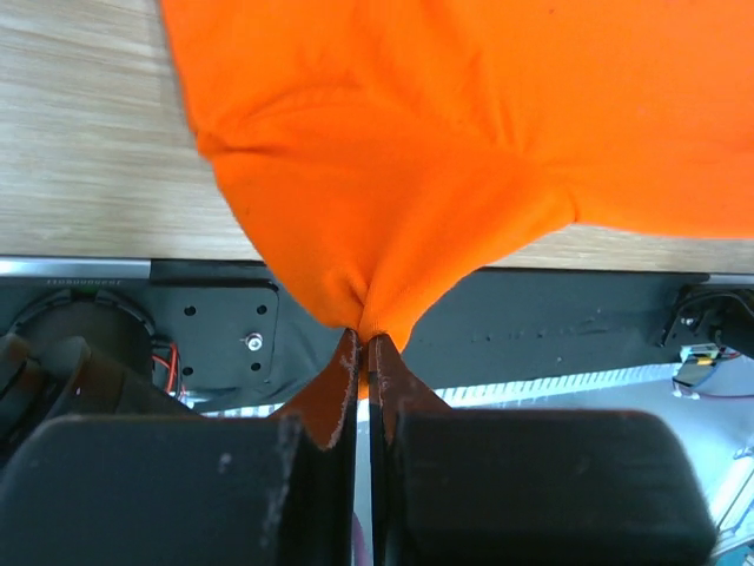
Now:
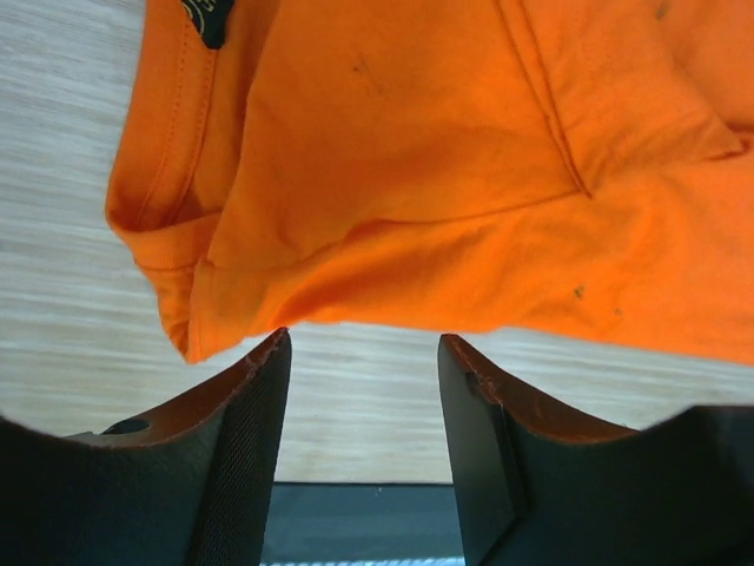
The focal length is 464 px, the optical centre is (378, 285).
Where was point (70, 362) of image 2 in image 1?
[89, 57]
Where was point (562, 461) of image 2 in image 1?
on the gripper
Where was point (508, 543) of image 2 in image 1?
on the gripper
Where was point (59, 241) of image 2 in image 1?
out of view
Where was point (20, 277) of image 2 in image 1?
out of view
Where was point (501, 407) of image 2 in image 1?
on the gripper
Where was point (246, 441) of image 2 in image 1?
on the gripper
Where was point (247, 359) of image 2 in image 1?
on the gripper
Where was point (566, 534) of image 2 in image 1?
on the gripper
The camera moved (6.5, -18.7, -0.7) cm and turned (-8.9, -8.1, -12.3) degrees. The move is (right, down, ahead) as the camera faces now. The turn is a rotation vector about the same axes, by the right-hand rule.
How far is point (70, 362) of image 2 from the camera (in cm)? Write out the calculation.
Same point in image 1: (89, 57)
Lens distortion: small
Corrected for the turn = (89, 57) rotated by (8.9, 8.1, 12.3) degrees = (212, -73)
Parallax in y = -73 - 362 = -435 px
Pixels from centre = -73 - 285 = -358 px
Depth = (focal length * move down - pixels from centre * move ahead) / parallax = (464 * (-18.7) - (-358) * (-0.7)) / (-435) = (-8676.8 - 250.6) / (-435) = -8927.4 / (-435) = 20.5 cm
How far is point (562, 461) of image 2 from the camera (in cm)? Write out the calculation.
Same point in image 1: it moves with the camera, so can't triangulate
Depth ~ 5.5 cm
